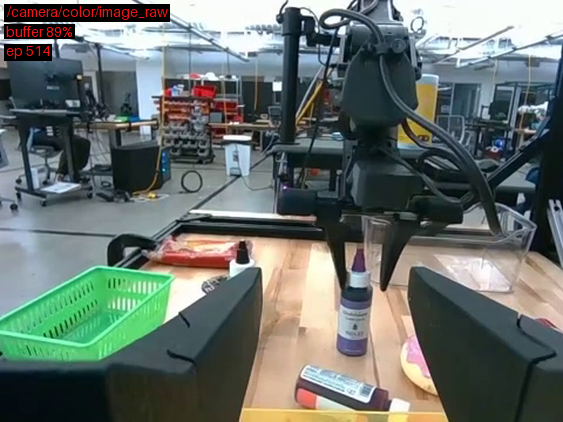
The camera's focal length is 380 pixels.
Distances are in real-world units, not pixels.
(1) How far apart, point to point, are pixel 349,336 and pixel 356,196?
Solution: 16 cm
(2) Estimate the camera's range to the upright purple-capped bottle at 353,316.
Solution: 39 cm
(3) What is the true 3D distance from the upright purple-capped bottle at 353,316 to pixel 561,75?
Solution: 60 cm
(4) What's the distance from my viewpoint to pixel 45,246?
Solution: 301 cm
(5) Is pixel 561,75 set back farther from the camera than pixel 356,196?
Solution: yes
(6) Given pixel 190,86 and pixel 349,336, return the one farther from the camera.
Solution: pixel 190,86
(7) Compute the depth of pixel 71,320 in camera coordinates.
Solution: 43 cm
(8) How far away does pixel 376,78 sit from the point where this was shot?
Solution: 31 cm
